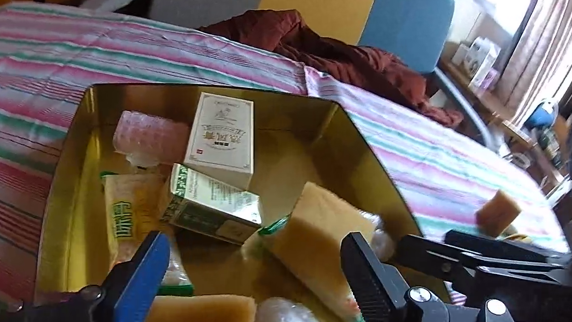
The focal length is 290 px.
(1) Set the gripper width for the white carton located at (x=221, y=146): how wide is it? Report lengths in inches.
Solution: 2.1 inches
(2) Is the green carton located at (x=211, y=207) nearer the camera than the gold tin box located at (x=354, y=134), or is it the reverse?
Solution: the green carton
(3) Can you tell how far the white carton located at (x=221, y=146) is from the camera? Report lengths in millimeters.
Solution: 226 millimeters
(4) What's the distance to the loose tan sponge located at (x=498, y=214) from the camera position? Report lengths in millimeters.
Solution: 334 millimeters
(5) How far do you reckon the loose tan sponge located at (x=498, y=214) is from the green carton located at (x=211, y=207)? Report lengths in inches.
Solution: 17.7 inches
